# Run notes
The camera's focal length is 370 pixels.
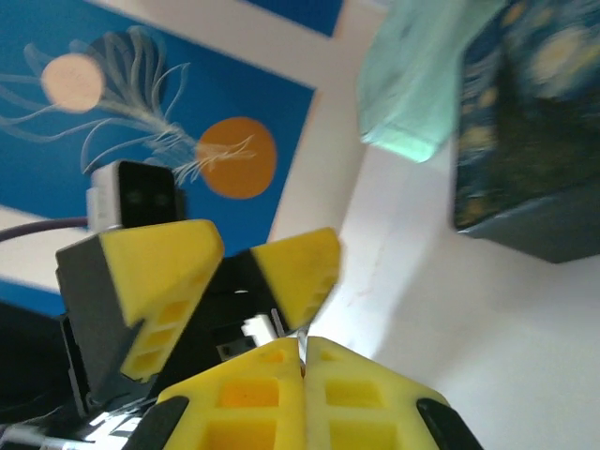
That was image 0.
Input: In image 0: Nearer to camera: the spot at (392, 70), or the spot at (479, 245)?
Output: The spot at (479, 245).
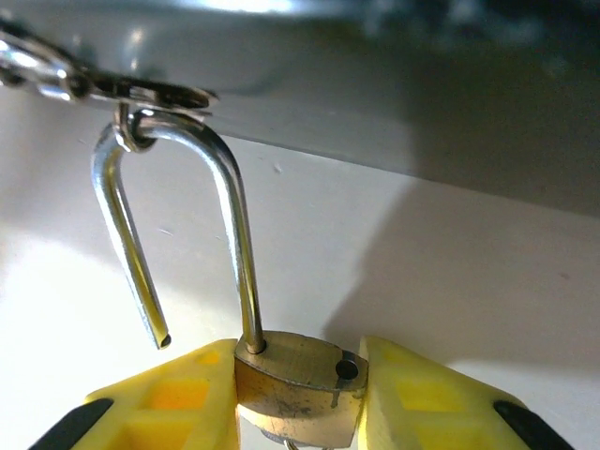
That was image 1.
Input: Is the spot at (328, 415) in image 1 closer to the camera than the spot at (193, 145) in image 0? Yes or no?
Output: Yes.
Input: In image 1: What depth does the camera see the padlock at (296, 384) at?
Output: 0.075 m.
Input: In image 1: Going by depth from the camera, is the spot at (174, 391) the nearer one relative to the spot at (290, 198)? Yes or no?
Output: Yes.
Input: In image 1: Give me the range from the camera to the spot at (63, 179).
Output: 0.137 m.
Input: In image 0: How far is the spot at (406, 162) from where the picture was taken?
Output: 0.551 m.
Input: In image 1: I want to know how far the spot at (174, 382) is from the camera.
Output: 0.072 m.
